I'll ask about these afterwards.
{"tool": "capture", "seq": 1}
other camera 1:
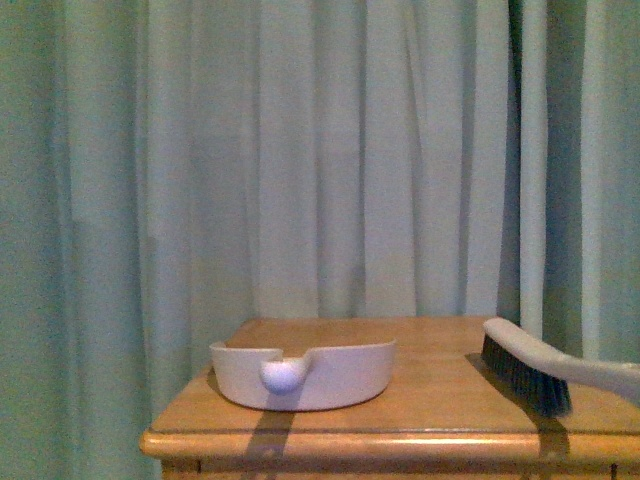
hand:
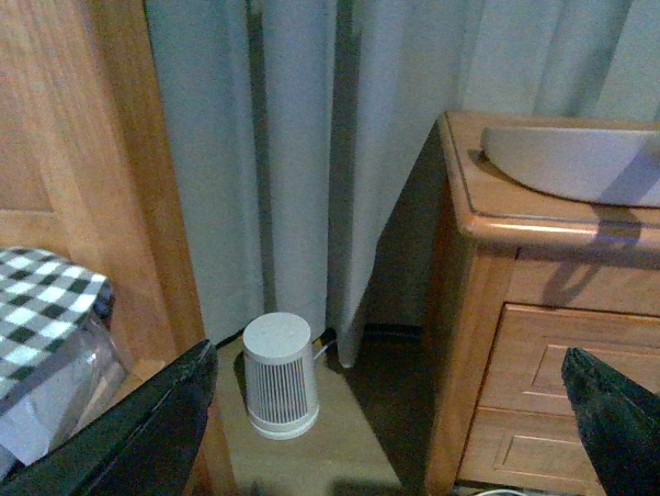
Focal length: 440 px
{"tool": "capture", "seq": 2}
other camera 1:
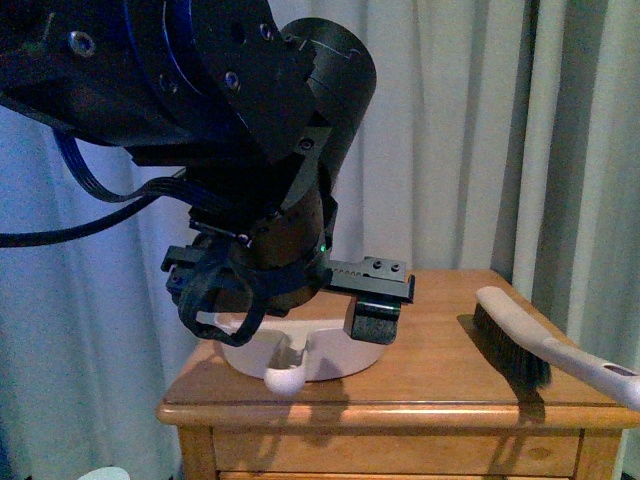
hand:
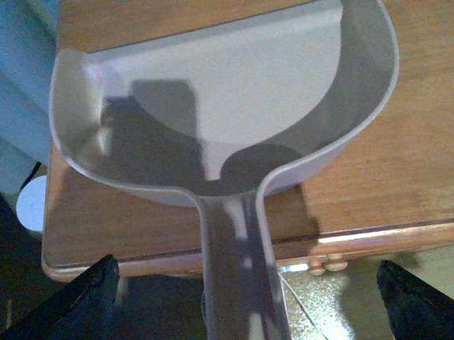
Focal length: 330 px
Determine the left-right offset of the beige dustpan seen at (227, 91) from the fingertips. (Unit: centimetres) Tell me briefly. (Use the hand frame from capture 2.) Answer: Something like 0.2 cm left.
